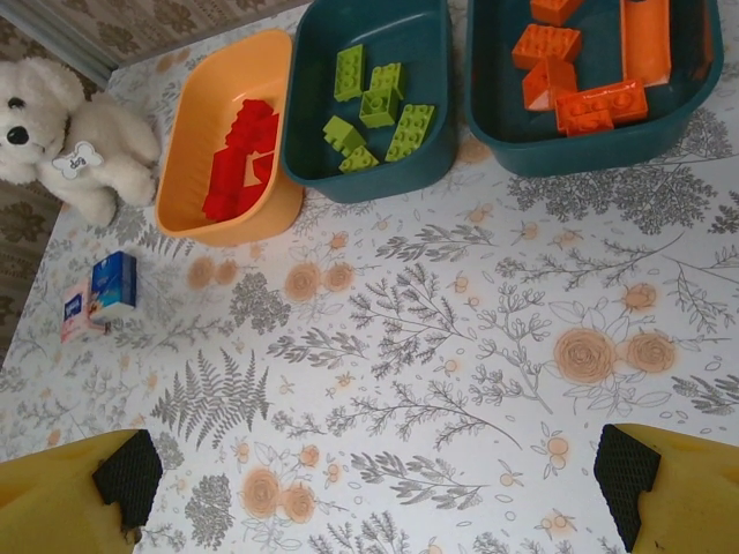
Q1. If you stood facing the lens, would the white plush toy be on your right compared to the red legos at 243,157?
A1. yes

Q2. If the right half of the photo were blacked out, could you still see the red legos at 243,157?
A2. yes

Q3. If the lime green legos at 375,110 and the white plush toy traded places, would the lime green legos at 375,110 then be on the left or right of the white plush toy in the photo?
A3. left

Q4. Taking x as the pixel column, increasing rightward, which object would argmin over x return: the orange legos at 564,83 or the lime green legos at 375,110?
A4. the lime green legos

